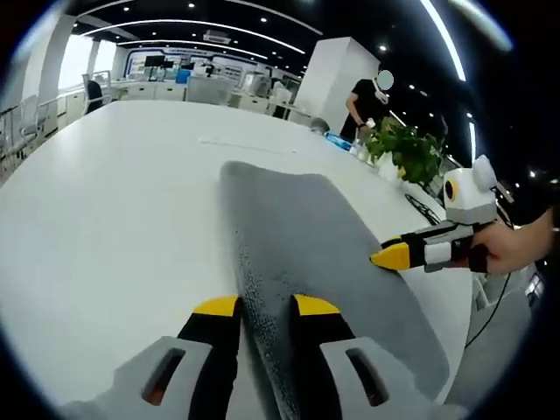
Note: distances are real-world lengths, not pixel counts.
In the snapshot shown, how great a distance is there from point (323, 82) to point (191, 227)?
3.666 metres

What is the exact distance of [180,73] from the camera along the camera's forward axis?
2.161m

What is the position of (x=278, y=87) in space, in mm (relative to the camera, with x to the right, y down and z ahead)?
(96, -2414, 2952)

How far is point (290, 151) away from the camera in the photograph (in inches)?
18.32

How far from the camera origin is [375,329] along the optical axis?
0.370 ft

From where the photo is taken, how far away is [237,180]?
205mm

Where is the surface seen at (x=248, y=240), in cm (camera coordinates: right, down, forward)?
(-2.0, 2.1, 14.4)

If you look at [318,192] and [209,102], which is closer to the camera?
[318,192]

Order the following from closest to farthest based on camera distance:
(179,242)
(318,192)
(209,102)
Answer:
1. (179,242)
2. (318,192)
3. (209,102)

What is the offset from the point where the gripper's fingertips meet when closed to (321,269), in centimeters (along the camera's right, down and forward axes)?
(4.3, -0.3, 2.3)

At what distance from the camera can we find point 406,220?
398mm

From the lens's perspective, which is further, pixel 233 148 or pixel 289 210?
pixel 233 148

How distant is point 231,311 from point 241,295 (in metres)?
0.032

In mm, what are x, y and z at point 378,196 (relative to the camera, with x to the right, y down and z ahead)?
(285, -47, 446)

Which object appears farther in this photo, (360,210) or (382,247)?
(360,210)

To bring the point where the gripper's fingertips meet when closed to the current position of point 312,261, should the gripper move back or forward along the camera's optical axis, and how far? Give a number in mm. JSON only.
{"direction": "forward", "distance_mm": 28}

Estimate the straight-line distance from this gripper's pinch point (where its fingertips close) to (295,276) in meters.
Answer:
0.021

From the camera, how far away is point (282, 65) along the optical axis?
16.009 feet

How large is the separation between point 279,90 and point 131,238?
3543 mm

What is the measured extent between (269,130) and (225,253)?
54.8cm

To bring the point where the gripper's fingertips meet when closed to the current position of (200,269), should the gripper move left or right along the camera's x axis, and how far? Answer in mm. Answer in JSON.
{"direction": "left", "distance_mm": 54}

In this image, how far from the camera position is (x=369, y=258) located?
0.185 m

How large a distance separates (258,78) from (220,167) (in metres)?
3.466

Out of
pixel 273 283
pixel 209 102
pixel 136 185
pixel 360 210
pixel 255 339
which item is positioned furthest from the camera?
pixel 209 102

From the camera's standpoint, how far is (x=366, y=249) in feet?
0.638

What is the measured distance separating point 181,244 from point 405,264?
0.224 meters

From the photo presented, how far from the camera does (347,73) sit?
2.467 m
